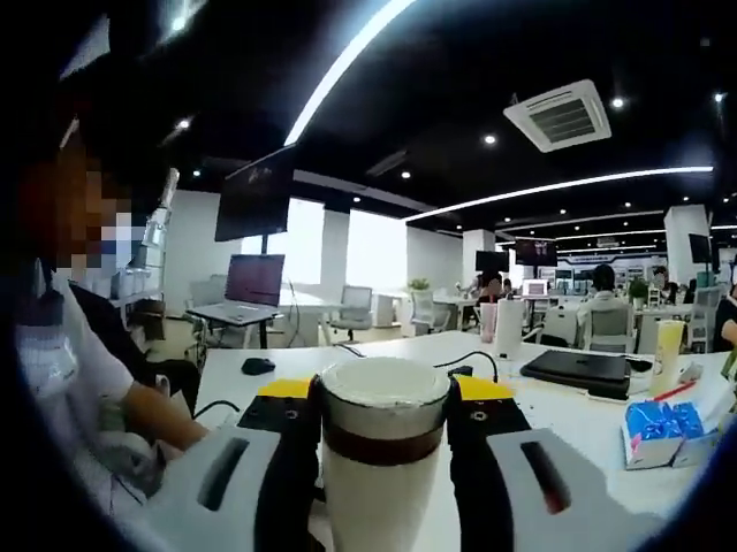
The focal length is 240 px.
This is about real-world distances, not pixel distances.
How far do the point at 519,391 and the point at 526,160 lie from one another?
347.4cm

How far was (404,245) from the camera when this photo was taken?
6.185 metres

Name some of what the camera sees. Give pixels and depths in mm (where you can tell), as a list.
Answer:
- black mouse [258, 366]: 544 mm
- closed black laptop [576, 366]: 482 mm
- seated person [69, 380]
- yellow bottle [667, 357]
- blue tissue pack [659, 435]
- cup lid [384, 385]: 92 mm

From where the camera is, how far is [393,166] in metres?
3.652

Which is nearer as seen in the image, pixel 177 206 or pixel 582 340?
pixel 582 340

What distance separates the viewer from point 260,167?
90.4cm

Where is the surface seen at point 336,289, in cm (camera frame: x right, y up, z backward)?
(-93.9, -45.9, -498.3)

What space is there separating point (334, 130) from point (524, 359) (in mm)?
3200

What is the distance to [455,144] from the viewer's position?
2876 mm

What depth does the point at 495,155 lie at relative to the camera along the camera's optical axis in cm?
293.0

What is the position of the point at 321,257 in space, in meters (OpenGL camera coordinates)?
(-1.224, 0.207, -4.845)

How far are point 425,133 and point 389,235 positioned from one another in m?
3.376

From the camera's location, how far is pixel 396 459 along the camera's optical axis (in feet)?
0.245

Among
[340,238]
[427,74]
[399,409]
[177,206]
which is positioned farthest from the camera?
[340,238]

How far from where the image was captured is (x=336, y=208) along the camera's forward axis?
5.131m

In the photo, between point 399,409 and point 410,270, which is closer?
point 399,409

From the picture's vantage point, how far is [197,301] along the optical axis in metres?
1.825

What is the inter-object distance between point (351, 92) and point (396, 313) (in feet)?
13.104
